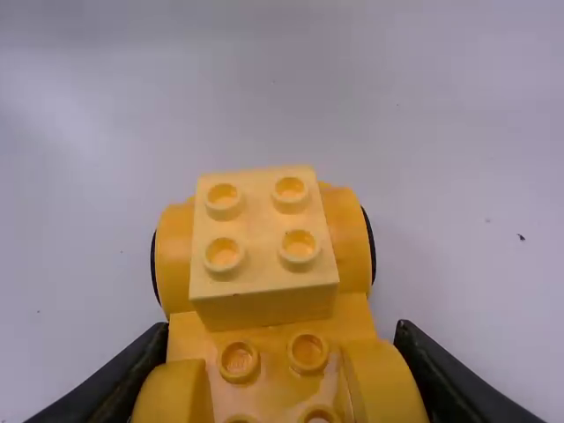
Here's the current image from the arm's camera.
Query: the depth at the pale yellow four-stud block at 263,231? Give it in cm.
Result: 7.8 centimetres.
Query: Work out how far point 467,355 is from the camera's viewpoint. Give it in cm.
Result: 9.8 centimetres.
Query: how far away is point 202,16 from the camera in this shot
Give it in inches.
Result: 9.4 inches.
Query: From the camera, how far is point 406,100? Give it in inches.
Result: 6.7 inches.
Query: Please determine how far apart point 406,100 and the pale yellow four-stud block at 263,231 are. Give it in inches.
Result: 5.0 inches.
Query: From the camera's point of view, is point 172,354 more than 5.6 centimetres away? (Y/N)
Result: Y.
